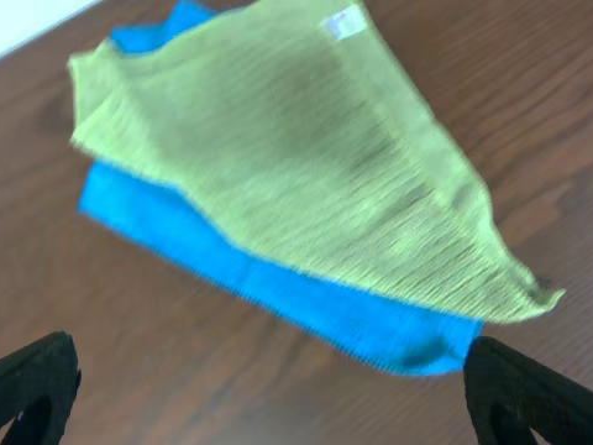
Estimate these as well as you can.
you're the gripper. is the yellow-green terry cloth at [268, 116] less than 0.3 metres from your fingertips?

yes

